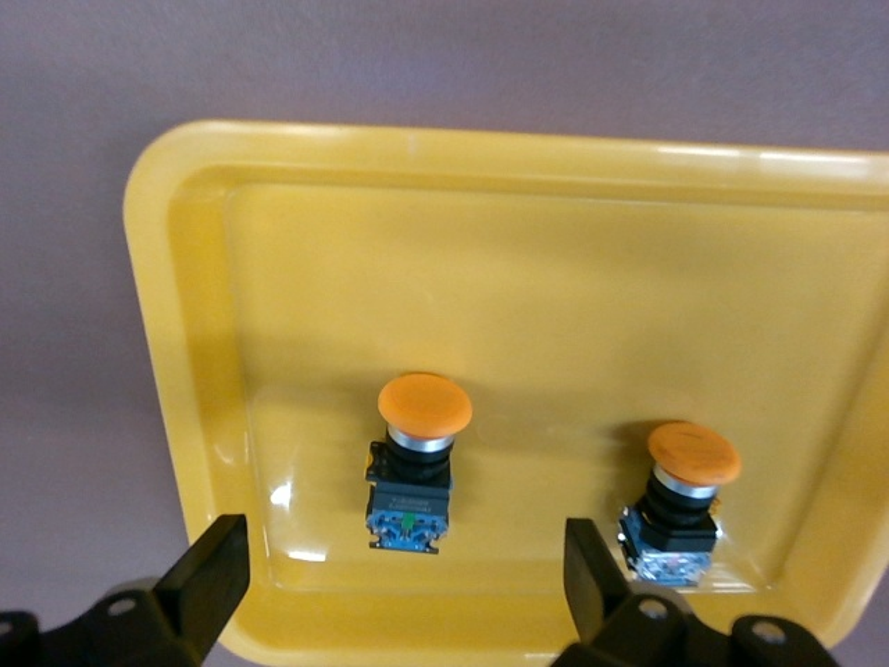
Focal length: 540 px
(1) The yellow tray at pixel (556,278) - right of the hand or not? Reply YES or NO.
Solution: YES
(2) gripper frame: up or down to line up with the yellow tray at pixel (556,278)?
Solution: up
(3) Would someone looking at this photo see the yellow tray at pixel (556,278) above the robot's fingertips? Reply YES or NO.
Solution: YES
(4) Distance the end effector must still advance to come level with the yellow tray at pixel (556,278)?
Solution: 0.068 m
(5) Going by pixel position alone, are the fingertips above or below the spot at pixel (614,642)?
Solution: above
